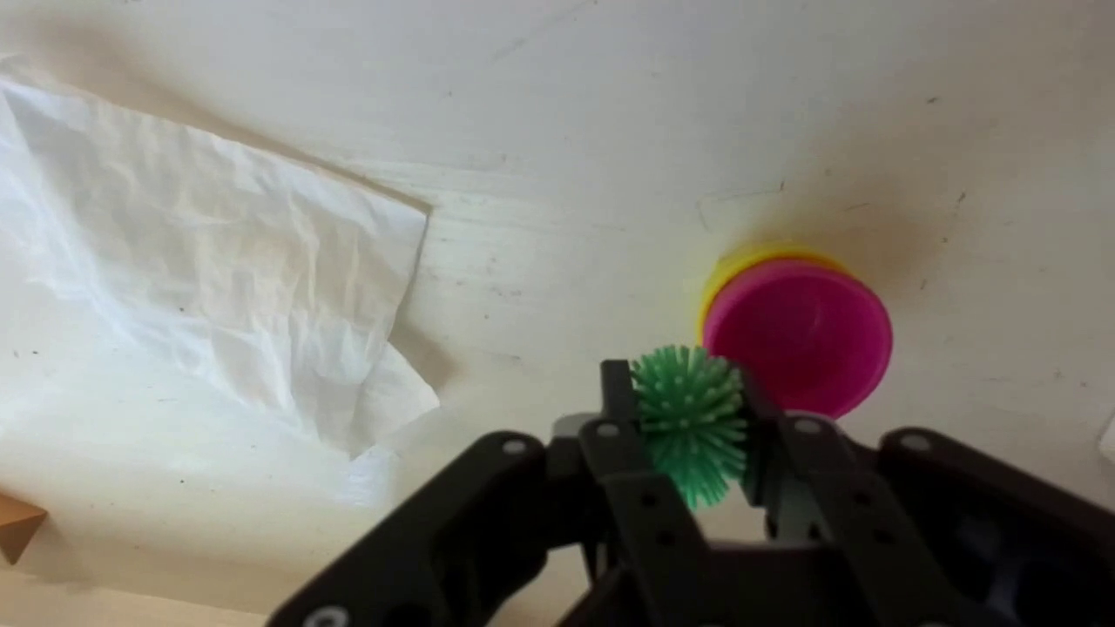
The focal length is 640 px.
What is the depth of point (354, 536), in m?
0.34
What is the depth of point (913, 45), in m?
0.21
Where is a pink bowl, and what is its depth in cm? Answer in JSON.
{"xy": [799, 320], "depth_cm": 23.6}
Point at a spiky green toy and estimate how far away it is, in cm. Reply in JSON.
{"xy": [686, 381], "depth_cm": 16.3}
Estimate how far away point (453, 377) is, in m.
0.29
